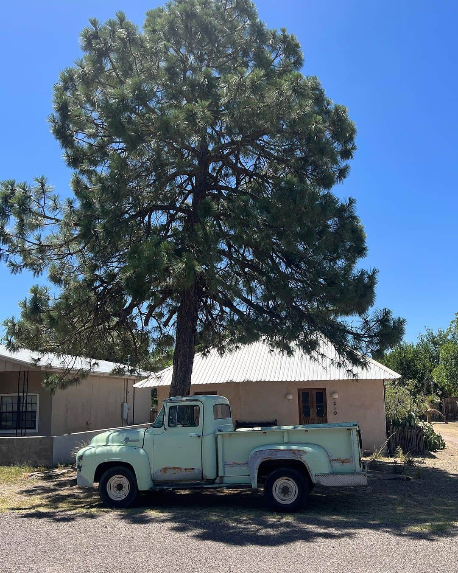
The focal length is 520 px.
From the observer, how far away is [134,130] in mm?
10953

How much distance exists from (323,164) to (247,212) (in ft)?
8.89

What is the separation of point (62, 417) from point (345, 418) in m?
10.6

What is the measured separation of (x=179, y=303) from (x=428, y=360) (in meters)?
39.5

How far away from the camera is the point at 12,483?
43.6ft

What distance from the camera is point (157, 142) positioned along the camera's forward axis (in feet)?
36.9

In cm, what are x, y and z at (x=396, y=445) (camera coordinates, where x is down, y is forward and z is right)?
(572, 1880, 603)

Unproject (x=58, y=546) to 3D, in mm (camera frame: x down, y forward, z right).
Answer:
(3594, 7234, -2362)

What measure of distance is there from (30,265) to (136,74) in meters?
4.96

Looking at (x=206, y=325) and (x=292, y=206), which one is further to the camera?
(x=206, y=325)

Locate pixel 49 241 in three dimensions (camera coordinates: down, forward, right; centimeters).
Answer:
(-102, 1179, -404)

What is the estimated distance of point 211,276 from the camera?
1058cm

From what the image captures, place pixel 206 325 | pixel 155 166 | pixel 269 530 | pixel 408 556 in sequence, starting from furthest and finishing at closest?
pixel 206 325 > pixel 155 166 > pixel 269 530 > pixel 408 556

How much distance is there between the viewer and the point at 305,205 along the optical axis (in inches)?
438

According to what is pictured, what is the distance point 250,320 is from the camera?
39.6ft

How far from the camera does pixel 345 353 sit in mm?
11875

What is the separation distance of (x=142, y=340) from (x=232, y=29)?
8.37 m

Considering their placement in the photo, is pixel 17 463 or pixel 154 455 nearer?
pixel 154 455

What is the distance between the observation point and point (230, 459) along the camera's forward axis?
956cm

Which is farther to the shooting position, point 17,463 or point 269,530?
point 17,463

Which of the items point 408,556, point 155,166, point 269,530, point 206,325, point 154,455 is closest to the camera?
point 408,556

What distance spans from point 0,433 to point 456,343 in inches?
1195

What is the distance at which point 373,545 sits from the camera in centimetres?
695
